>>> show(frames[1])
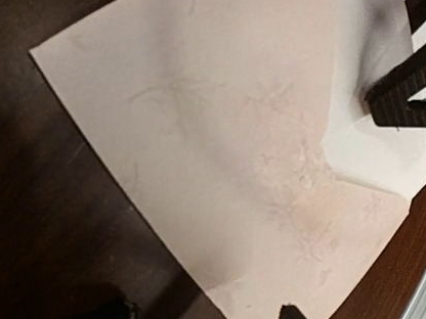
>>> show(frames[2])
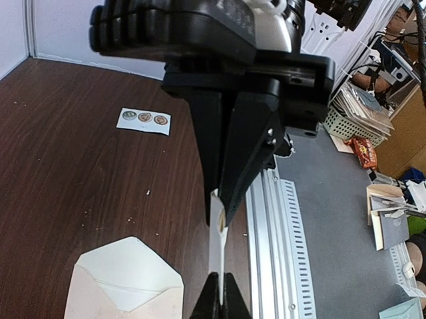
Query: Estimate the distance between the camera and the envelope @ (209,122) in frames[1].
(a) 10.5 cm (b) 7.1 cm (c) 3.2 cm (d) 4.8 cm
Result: a
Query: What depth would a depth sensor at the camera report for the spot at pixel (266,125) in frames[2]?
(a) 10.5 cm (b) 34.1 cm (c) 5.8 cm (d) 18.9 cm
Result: a
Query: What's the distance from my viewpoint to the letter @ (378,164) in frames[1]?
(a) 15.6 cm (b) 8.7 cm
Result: a
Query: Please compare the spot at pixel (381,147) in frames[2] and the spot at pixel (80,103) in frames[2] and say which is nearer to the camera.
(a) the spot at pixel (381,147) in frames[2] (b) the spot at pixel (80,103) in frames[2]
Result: b
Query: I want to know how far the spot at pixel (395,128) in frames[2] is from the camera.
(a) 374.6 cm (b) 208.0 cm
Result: b
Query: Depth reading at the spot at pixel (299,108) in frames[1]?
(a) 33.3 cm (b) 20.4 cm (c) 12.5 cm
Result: c
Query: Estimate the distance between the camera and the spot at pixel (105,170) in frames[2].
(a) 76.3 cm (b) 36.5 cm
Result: b
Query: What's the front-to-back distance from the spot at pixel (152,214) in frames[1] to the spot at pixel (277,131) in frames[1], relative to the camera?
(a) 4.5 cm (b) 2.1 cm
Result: b
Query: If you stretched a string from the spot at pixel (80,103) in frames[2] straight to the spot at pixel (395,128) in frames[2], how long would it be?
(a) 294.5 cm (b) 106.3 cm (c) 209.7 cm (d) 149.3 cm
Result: a
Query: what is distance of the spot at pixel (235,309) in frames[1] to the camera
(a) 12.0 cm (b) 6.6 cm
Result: a
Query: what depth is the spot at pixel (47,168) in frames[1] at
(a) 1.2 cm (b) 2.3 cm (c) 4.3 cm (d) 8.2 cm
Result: d
